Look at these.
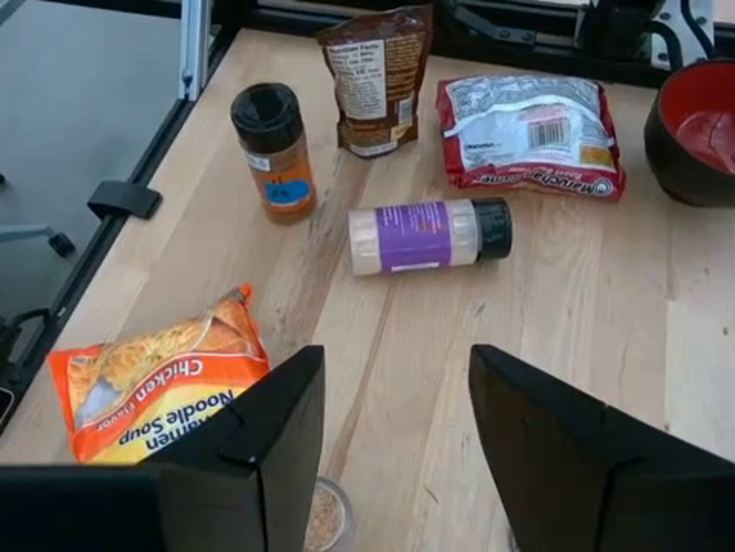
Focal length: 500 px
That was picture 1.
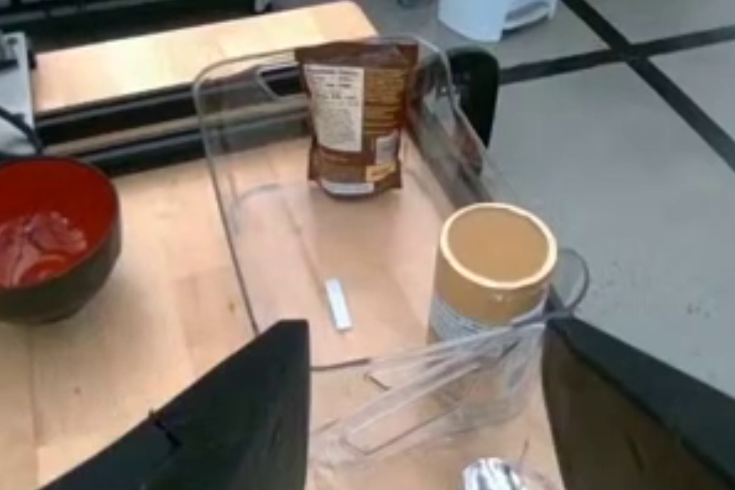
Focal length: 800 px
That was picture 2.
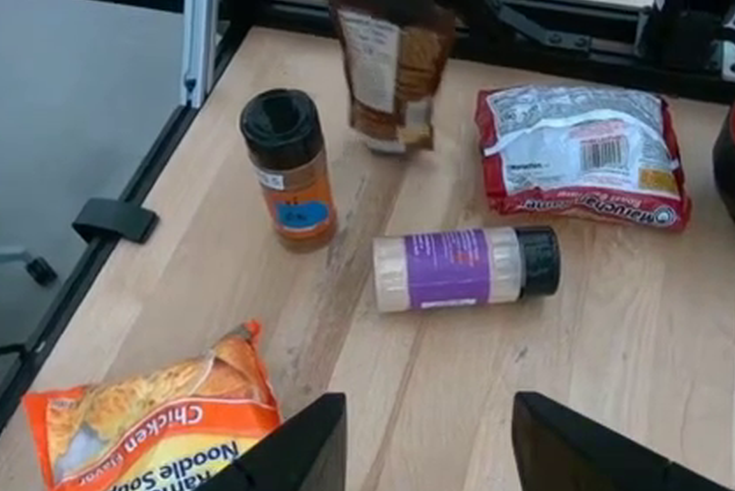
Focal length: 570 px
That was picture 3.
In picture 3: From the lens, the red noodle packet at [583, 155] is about 37.0 centimeters away.
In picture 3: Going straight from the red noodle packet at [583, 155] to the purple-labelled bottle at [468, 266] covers 11.5 centimeters.
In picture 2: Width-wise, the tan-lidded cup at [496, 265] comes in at 5.7 centimeters.
